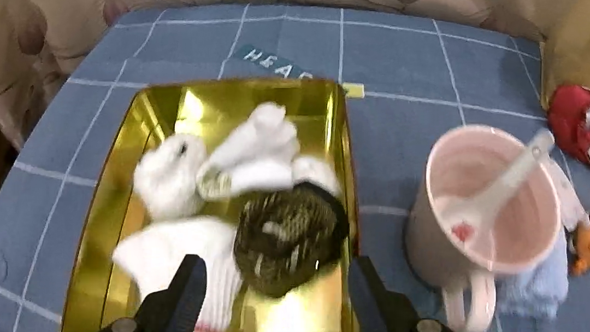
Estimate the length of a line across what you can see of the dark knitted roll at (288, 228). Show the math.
Actual size ≈ 6.2 cm
Edges: (281, 189), (300, 286)
Size in the image = √((300 − 281)² + (286 − 189)²) = 99 px
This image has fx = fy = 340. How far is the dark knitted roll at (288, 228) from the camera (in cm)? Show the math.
Depth = focal length × actual size ÷ size in the image = 340 × 6.2 ÷ 99 = 21.3 cm
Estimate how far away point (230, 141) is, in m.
0.219
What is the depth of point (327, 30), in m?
0.370
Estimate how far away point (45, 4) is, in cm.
36.8
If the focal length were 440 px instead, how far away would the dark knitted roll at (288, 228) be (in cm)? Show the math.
Depth = focal length × actual size ÷ size in the image = 440 × 6.2 ÷ 99 = 27.6 cm
